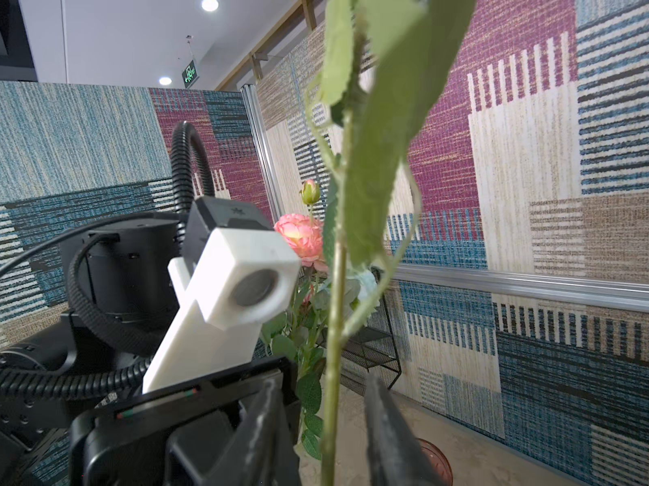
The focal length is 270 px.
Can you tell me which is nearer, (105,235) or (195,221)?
(195,221)

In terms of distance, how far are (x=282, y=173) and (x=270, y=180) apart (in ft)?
0.196

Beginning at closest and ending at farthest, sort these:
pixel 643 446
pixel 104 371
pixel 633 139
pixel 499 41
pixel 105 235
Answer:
pixel 105 235 → pixel 104 371 → pixel 633 139 → pixel 499 41 → pixel 643 446

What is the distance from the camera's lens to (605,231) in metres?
0.409

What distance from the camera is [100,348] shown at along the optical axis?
7.00 inches

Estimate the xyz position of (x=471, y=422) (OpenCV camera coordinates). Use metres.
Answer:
(0.359, 0.412, 0.677)

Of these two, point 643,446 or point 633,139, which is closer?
point 633,139

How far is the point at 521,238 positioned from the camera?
0.489 metres

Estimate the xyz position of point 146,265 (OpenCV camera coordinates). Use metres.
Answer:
(-0.108, 0.013, 0.165)

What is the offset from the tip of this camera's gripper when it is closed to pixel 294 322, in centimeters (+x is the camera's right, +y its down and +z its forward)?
(-3.4, 3.8, 22.8)

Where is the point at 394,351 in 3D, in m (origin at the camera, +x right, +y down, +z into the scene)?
(0.190, 0.277, 0.751)

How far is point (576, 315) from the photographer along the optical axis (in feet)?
1.552

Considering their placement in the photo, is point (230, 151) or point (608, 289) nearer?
point (608, 289)

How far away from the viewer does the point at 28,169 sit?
56.3 cm

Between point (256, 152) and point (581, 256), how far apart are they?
86.1 centimetres

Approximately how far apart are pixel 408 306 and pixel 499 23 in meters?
0.563

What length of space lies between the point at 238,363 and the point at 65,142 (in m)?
0.748

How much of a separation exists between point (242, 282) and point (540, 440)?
76.7 centimetres

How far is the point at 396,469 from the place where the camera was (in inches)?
2.41

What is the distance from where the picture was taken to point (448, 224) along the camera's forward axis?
571 millimetres

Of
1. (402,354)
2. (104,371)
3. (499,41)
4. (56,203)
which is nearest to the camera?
(104,371)

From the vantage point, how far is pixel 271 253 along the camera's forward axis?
104 mm

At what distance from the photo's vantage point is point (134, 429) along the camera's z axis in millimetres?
103

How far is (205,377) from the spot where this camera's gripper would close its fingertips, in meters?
0.068

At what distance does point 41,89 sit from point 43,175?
0.564 feet

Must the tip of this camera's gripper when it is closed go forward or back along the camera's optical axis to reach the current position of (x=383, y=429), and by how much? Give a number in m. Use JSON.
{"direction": "back", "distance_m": 0.023}

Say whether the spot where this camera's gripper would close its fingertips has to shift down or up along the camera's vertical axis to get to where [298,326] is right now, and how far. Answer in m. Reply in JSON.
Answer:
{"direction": "down", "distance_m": 0.044}
